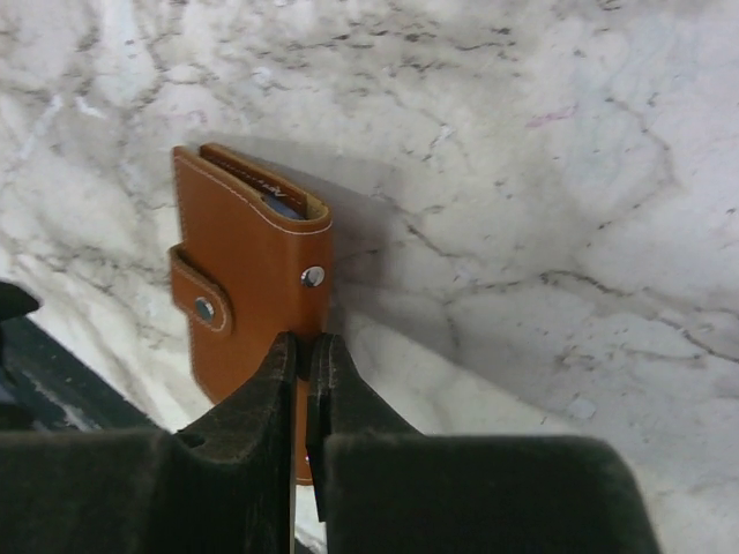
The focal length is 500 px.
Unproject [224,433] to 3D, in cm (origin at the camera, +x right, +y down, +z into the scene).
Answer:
(-2.2, 2.3, 7.3)

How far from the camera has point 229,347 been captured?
174mm

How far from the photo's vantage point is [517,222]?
126 millimetres

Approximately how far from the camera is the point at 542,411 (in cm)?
14.5

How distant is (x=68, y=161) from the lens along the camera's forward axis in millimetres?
220

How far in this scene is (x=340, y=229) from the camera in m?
0.156

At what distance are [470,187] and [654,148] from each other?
40 mm

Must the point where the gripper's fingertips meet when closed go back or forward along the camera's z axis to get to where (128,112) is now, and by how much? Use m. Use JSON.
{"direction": "forward", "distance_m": 0.036}

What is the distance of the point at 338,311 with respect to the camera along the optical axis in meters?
0.170

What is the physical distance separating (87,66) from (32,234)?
13.2 centimetres

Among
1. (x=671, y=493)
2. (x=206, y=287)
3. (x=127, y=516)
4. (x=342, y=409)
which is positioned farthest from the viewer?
(x=206, y=287)

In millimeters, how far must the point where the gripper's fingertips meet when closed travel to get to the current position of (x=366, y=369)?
34

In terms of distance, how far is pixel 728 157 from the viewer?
100 mm

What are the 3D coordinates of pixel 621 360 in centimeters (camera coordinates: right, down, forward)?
(6.2, 2.1, 12.7)

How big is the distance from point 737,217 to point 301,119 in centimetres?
10.8

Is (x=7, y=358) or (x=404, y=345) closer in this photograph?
(x=404, y=345)

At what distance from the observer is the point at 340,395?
3.65 inches

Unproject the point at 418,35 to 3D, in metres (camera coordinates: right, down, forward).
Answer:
(0.011, -0.057, 0.120)

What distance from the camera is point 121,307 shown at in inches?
9.85

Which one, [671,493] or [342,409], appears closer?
[342,409]

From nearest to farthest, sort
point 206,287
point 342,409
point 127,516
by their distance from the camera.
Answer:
point 127,516, point 342,409, point 206,287

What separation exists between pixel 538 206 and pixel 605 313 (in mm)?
31

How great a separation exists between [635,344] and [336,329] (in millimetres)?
91

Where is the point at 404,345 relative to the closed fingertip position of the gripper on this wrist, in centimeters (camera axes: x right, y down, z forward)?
(2.8, 0.3, 1.4)

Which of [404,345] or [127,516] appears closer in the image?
[127,516]

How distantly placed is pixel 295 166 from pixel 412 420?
9.4 cm

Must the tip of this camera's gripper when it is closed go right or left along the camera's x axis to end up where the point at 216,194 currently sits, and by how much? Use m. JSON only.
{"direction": "left", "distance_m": 0.029}
